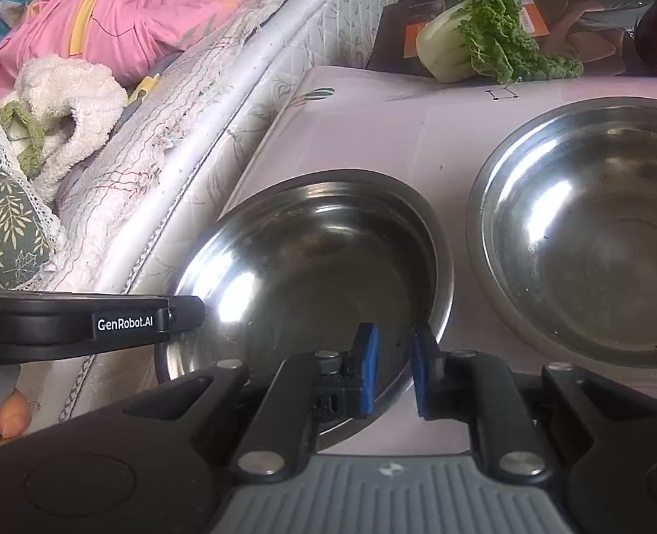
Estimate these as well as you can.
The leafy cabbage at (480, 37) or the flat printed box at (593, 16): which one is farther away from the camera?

flat printed box

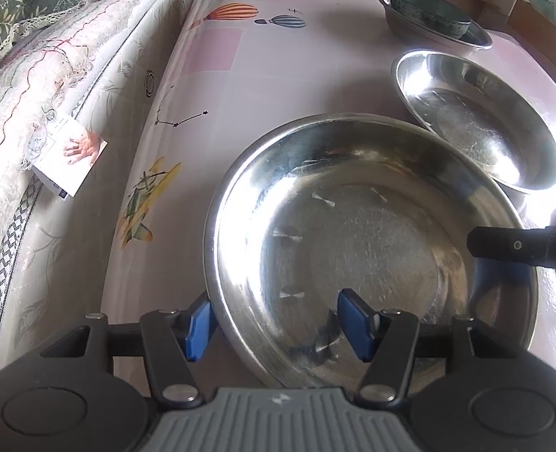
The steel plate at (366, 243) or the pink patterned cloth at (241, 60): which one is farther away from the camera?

pink patterned cloth

